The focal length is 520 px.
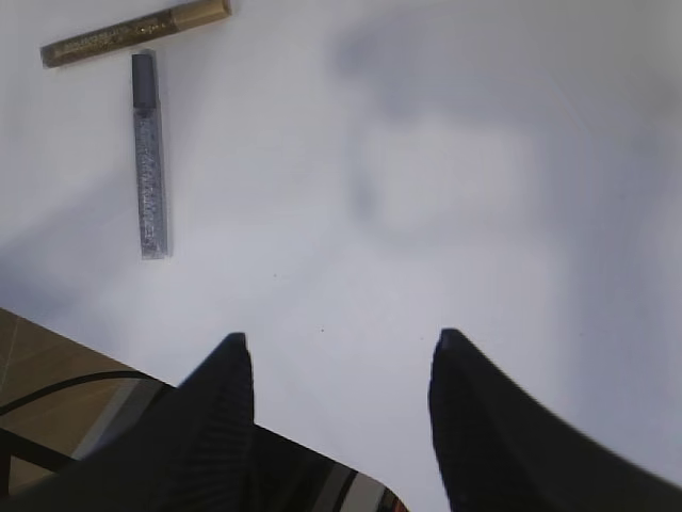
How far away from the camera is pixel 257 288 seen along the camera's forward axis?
1.139 feet

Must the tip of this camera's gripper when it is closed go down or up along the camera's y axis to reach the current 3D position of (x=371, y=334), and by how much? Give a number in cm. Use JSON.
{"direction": "down", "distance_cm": 3.8}

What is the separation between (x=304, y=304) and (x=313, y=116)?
120 millimetres

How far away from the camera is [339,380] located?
345 millimetres

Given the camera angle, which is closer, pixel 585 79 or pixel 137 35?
pixel 585 79

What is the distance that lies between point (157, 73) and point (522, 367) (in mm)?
295

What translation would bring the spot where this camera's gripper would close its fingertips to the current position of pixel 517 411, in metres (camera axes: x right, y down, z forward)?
(0.029, 0.002, -0.038)

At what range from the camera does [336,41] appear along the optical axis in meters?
0.315

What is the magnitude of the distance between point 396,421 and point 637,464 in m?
0.144

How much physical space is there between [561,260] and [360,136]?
14.0 centimetres

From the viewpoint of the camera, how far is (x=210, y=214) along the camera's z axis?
0.346 meters

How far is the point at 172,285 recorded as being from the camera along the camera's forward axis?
0.359 m

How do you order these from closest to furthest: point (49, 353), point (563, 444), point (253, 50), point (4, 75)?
point (563, 444) → point (253, 50) → point (4, 75) → point (49, 353)

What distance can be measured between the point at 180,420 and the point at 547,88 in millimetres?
280

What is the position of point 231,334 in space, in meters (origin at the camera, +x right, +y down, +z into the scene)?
(-0.074, 0.065, 0.345)

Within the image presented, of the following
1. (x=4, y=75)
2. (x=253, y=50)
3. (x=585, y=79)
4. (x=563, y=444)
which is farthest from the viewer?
(x=4, y=75)

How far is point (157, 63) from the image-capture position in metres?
0.338

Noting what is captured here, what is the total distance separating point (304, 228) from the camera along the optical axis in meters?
0.335

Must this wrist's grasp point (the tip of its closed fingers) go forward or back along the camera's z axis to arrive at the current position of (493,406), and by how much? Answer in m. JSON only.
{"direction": "back", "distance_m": 0.037}

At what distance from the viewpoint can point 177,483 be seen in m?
0.069

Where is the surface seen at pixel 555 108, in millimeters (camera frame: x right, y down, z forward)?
(120, -72, 297)

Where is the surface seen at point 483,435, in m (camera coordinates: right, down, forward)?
(0.022, 0.032, 0.084)

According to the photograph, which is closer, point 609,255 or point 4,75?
point 609,255

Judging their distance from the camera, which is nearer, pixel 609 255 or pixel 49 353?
pixel 609 255

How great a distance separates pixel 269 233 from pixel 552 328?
0.184 meters

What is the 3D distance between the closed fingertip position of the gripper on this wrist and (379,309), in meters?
0.214

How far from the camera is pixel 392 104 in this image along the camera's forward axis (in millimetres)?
314
